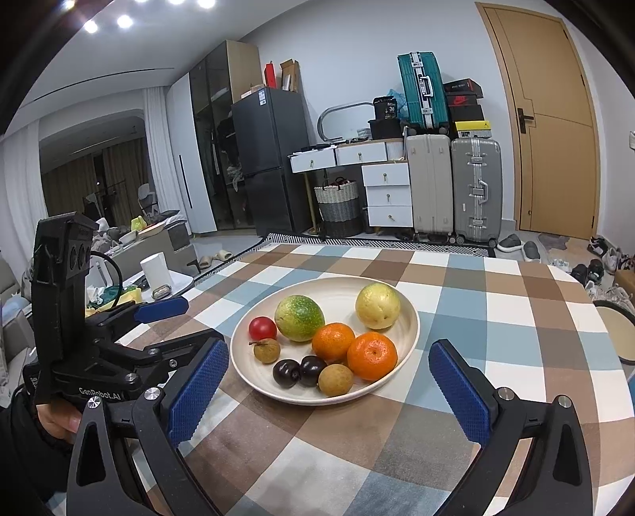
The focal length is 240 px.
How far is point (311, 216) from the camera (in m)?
2.375
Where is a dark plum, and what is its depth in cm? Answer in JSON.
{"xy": [285, 370], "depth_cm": 20.6}
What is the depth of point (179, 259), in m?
1.688
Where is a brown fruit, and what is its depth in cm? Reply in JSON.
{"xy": [336, 378], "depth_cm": 18.6}
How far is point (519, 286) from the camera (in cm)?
28.7
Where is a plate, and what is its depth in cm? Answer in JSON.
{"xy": [336, 294], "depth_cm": 34.2}
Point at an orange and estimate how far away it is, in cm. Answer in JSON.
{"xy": [371, 357], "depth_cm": 19.2}
